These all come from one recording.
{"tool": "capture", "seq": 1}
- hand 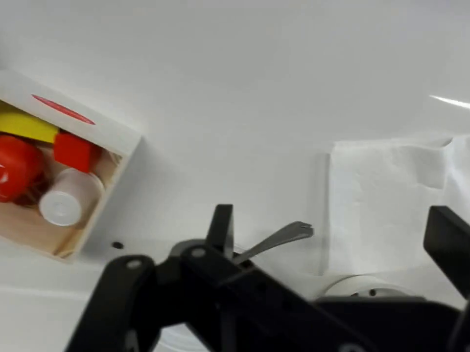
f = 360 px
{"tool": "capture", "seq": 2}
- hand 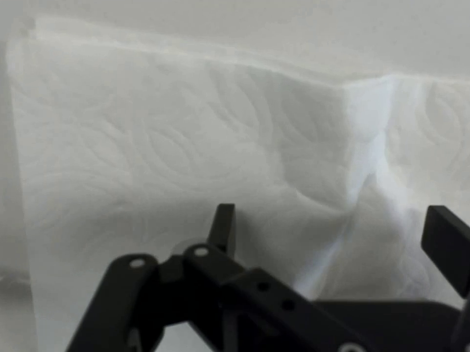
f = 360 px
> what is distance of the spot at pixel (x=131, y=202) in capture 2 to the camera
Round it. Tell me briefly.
That's 17 centimetres.
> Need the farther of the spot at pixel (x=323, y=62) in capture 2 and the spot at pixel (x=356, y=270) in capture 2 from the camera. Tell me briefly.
The spot at pixel (x=356, y=270) in capture 2, by depth.
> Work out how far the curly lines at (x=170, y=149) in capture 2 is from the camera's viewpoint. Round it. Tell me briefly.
Roughly 16 centimetres.
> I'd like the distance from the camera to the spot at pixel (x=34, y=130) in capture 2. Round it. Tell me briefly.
16 centimetres, roughly.
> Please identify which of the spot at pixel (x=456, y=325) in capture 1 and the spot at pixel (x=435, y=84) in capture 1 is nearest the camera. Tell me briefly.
The spot at pixel (x=456, y=325) in capture 1 is in front.
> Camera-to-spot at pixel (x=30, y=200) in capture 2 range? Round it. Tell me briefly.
It's about 17 centimetres away.
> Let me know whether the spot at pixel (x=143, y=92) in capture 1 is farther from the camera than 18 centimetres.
yes
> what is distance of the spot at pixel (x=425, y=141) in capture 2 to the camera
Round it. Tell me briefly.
Around 16 centimetres.
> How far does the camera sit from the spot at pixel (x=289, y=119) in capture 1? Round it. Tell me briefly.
38 centimetres.
